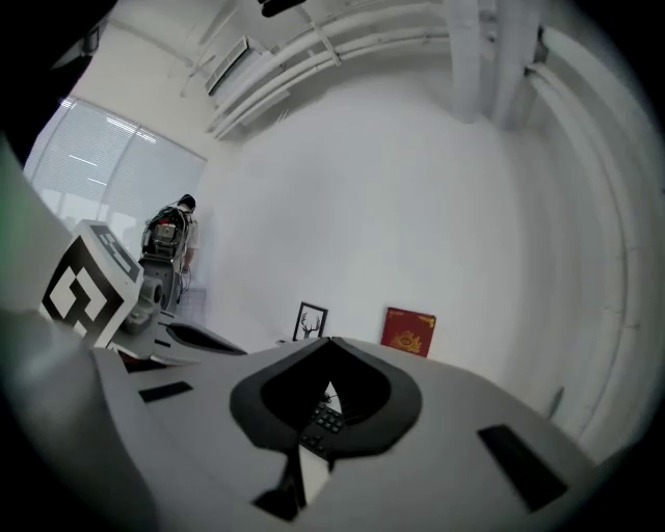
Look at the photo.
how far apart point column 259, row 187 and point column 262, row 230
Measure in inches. About 17.8 inches.
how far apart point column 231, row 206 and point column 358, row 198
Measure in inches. About 54.7 inches.
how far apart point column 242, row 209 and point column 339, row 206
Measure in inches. About 39.1 inches.
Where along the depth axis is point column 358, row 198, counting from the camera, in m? 0.716 meters from the camera.
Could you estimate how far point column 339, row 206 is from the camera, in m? It's about 0.763 meters away.
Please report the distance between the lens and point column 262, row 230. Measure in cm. Looks like 103.9 centimeters.
